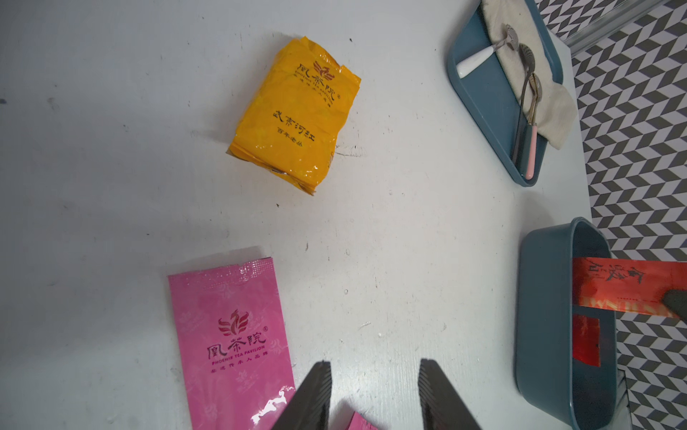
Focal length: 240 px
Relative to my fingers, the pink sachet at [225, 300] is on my left.
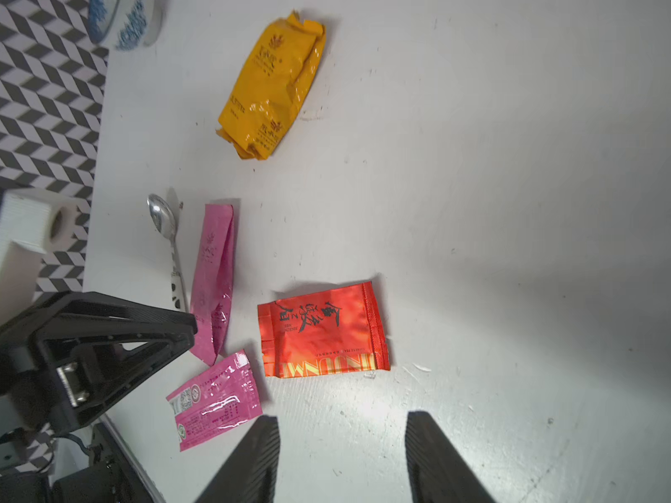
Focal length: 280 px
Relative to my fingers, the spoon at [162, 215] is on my left.
